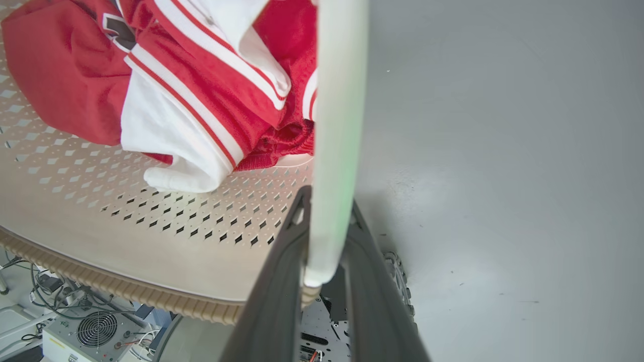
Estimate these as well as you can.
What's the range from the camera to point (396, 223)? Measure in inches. 14.1 in, roughly.
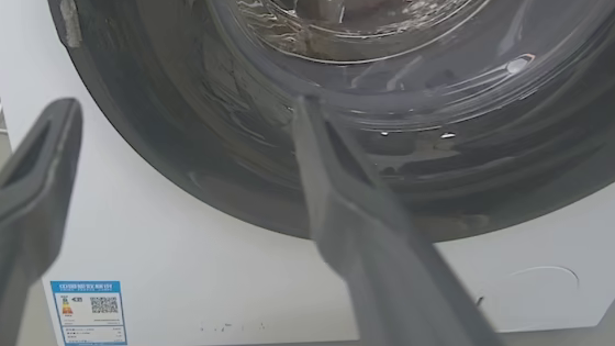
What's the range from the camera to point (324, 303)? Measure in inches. 24.2 in, roughly.
